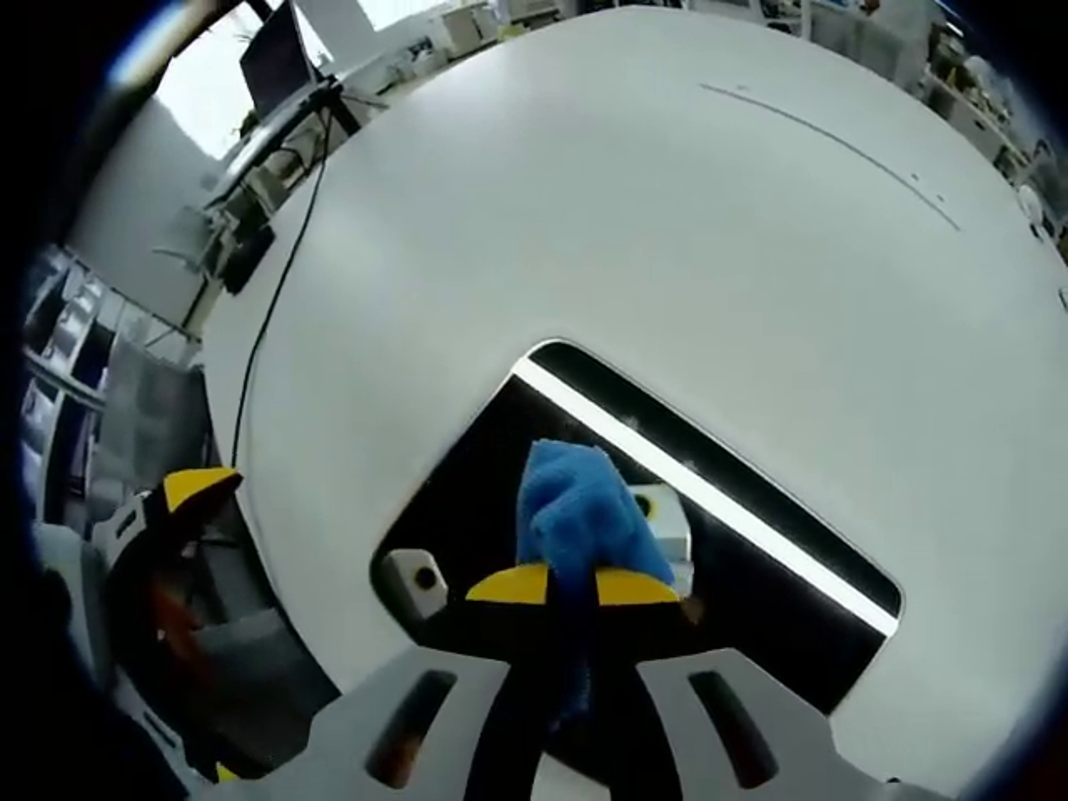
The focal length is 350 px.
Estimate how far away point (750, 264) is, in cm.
15.6
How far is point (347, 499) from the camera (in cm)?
16.9
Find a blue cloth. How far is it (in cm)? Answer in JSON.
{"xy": [579, 524], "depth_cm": 10.1}
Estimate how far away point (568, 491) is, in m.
0.108
